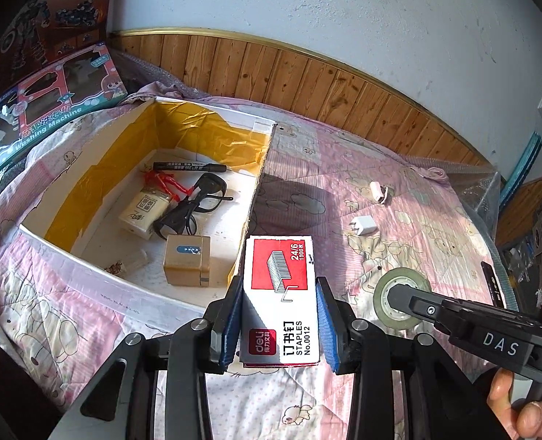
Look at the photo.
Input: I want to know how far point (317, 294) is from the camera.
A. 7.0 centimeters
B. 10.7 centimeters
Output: B
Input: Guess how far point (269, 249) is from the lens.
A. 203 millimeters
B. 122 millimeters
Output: B
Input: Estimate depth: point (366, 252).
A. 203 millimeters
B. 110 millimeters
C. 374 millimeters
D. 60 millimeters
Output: C
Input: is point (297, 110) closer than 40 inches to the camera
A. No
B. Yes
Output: B
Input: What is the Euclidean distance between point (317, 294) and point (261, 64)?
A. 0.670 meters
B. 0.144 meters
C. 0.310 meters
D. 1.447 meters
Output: A
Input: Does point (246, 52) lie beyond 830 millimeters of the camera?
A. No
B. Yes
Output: A
